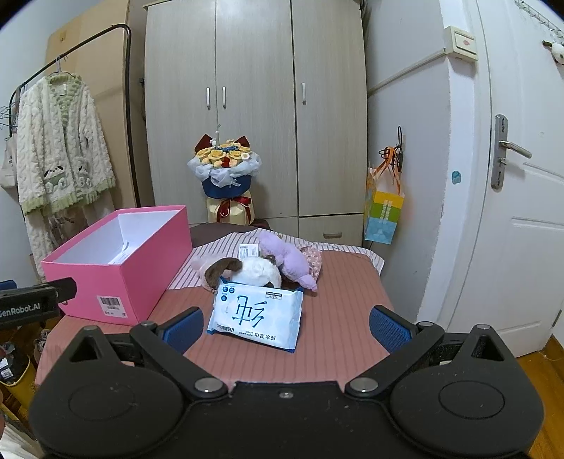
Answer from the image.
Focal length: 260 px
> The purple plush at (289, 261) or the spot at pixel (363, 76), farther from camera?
The spot at pixel (363, 76).
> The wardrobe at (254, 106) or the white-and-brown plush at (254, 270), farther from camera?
The wardrobe.
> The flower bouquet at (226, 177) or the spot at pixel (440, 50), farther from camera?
The flower bouquet at (226, 177).
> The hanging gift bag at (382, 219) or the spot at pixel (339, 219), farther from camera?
The spot at pixel (339, 219).
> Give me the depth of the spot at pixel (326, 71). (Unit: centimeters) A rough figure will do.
99 cm.
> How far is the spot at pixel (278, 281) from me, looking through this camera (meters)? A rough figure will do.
0.38 m.
